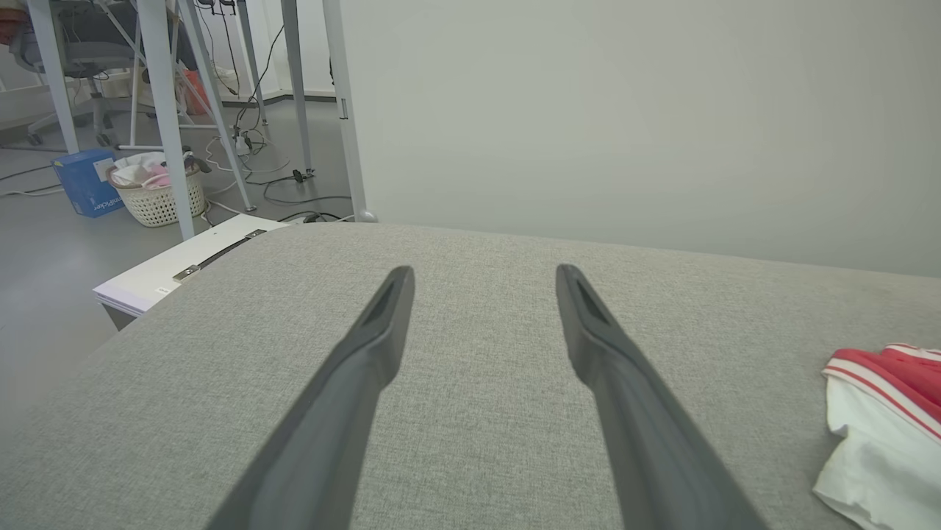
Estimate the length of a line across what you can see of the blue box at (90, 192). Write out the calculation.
True size ~ 21.3 cm
Edge pixels: (80, 151), (97, 216)
Size in the image = sqrt((97 - 80)**2 + (216 - 151)**2) = 67 px
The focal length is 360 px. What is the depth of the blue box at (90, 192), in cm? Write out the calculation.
Distance from the camera = focal length * true size / size in the image = 360 * 21.3 / 67 = 114.4 cm
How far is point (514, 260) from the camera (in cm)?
36.4
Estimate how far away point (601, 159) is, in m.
0.571
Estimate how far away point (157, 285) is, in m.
0.610
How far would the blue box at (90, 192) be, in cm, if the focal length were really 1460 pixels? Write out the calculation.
Distance from the camera = focal length * true size / size in the image = 1460 * 21.3 / 67 = 464.1 cm
